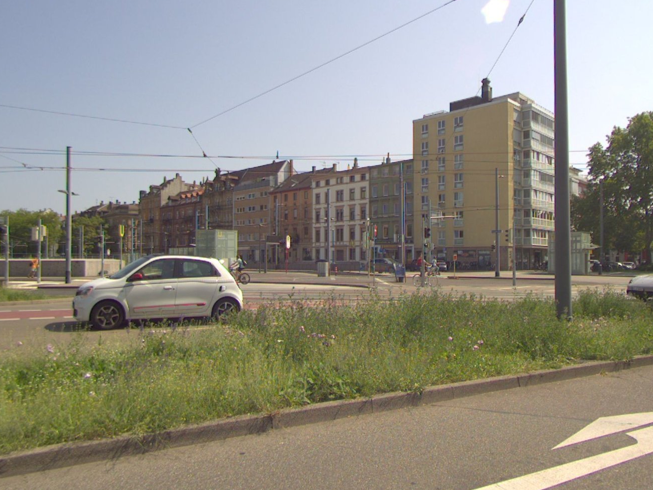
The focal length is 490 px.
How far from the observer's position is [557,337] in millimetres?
6745

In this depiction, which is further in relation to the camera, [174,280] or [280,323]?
[174,280]

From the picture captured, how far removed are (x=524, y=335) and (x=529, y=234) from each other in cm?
6837

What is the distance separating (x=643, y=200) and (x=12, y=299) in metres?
66.8

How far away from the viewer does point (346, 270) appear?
52.1m

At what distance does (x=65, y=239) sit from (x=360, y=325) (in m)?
24.1

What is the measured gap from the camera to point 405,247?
79967mm

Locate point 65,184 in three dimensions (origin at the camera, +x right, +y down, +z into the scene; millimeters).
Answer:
(-14086, -3126, 26526)

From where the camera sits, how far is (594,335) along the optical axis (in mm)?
6772

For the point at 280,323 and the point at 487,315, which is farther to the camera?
the point at 487,315

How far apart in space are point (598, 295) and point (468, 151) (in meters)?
64.5

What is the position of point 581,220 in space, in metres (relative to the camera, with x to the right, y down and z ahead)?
(32.99, -3.03, 63.72)

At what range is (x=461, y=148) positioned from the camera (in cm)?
7225

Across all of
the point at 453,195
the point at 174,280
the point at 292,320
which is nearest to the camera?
the point at 292,320

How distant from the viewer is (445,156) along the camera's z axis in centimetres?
7415

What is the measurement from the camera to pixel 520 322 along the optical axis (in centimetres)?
733

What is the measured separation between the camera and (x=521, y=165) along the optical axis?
231 feet

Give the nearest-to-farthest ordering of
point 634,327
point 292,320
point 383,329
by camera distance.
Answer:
point 292,320
point 383,329
point 634,327

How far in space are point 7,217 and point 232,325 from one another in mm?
23360

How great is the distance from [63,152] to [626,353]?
2793 cm

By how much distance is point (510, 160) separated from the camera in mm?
69032

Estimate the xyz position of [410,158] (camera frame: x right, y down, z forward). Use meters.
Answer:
(13.44, -13.34, 78.62)

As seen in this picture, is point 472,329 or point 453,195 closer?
point 472,329
